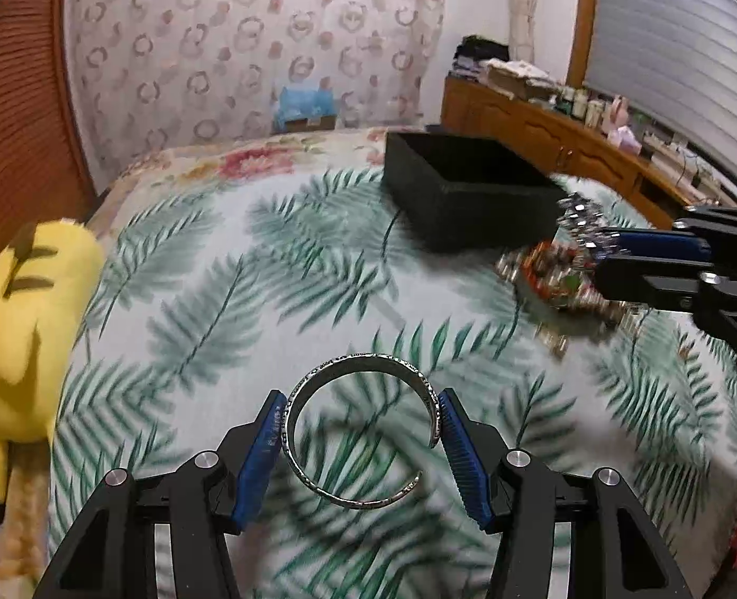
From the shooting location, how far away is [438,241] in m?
0.23

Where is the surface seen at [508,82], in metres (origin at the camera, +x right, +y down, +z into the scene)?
(0.788, -1.231, 1.417)

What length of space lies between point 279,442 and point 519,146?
1.86 m

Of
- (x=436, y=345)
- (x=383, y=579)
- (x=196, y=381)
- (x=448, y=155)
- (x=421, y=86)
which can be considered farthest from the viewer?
(x=421, y=86)

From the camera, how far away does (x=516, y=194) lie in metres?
0.21

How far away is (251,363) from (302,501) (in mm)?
78

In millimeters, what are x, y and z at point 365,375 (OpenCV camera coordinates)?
(-1, 39, 166)

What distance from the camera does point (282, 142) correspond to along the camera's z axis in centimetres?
117.7

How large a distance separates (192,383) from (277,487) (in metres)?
0.07

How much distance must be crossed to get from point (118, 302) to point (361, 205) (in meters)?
0.22

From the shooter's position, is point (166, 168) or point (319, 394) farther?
point (166, 168)

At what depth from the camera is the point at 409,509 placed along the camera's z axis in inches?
4.67

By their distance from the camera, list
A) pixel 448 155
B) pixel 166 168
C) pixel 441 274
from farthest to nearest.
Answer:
1. pixel 166 168
2. pixel 448 155
3. pixel 441 274

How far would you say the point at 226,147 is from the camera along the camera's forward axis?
1149mm

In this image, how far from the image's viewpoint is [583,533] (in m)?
0.05

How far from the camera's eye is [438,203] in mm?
212

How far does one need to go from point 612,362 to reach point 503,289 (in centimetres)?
9.9

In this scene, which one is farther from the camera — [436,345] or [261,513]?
[436,345]

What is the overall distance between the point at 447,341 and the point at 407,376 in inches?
2.48

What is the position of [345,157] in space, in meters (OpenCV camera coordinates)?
(-0.080, -0.508, 1.090)

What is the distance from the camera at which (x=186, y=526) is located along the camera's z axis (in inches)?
1.90

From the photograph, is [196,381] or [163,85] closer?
[196,381]

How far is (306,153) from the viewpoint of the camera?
1102mm
